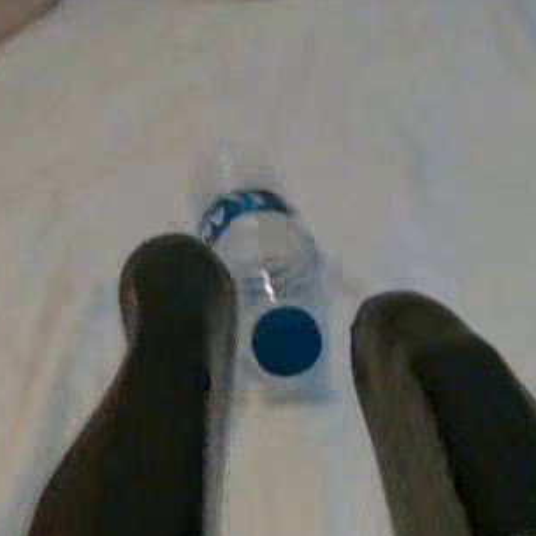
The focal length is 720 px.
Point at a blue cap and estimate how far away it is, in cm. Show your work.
Location: (287, 341)
Endpoints: (271, 310), (301, 371)
Size in the image = sqrt((301 - 271)**2 + (371 - 310)**2) = 68 px
True size ~ 3.0 cm
Distance from the camera = focal length * true size / size in the image = 720 * 3.0 / 68 = 31.8 cm
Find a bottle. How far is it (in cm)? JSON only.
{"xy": [248, 222], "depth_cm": 36.6}
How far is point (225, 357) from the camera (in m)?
0.091
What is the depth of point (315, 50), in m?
0.736
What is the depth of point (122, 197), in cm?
51.7
